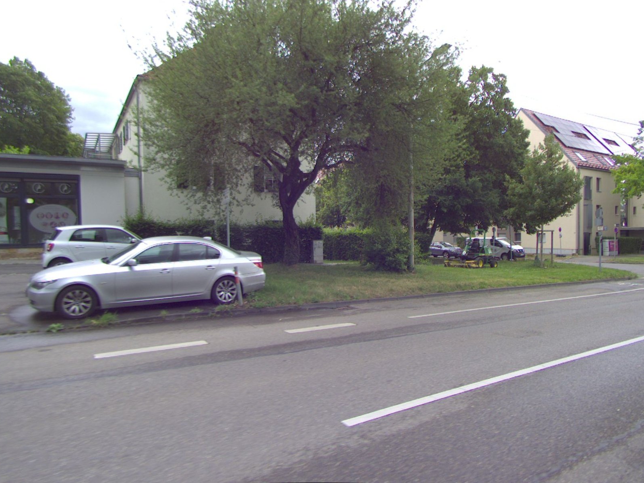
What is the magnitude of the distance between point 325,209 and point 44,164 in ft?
154

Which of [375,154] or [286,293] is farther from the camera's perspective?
[375,154]

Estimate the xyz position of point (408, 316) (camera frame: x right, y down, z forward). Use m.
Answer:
(1.77, 1.49, 8.13)

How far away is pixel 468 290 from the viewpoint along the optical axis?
493 inches

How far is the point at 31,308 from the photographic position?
25.7 ft

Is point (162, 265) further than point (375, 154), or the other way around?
point (375, 154)

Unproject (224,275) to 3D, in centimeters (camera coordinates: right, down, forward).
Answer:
(-212, 71, 859)

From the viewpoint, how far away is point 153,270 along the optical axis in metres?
8.09

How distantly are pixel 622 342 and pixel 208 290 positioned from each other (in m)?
7.63

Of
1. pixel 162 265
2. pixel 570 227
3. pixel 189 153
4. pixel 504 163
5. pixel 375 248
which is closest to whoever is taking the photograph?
pixel 162 265

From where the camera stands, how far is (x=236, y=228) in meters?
19.3

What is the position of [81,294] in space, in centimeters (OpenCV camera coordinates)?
(-458, 96, 753)

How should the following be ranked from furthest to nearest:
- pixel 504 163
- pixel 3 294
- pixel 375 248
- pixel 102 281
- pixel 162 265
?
pixel 504 163 → pixel 375 248 → pixel 3 294 → pixel 162 265 → pixel 102 281

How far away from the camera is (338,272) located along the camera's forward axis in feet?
44.4

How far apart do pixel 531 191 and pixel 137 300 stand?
19.9 m

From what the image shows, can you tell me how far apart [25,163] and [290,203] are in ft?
36.1

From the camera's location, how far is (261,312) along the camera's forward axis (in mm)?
8761

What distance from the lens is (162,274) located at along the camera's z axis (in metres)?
8.19

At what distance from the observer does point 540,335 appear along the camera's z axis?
659cm

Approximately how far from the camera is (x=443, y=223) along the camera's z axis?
98.5ft

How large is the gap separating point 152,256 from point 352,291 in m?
5.14

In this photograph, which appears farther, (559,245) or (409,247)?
(559,245)

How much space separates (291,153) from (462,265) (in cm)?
1039
